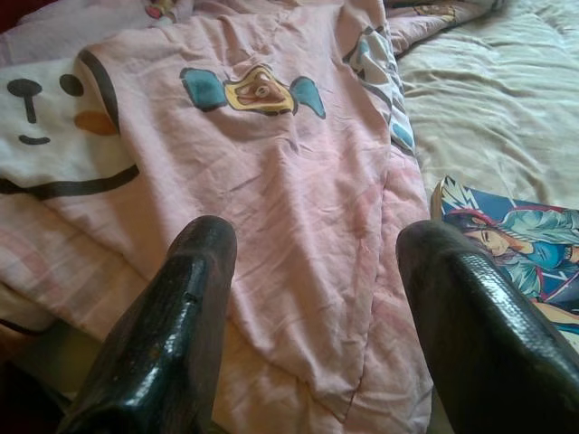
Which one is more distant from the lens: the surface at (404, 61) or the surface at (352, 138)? The surface at (404, 61) is deeper.
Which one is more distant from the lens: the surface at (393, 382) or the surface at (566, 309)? The surface at (566, 309) is deeper.
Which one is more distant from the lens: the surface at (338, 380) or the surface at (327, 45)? The surface at (327, 45) is deeper.
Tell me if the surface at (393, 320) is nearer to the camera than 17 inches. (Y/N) Y
